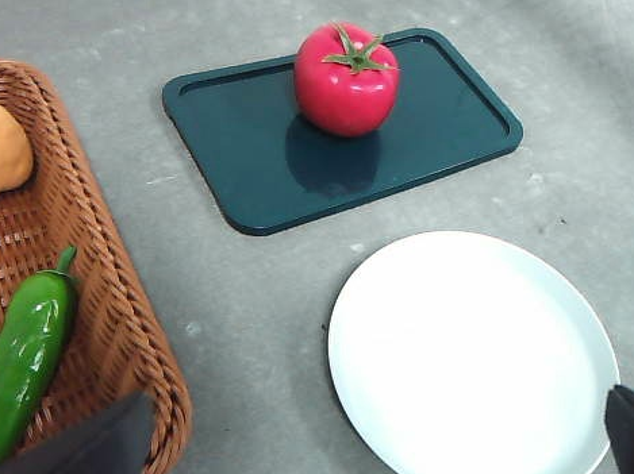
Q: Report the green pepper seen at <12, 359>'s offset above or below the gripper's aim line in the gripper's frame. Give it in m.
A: 0.083 metres down.
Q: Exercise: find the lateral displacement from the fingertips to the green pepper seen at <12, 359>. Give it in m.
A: 0.184 metres left.
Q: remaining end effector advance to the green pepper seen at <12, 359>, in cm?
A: 16.4 centimetres.
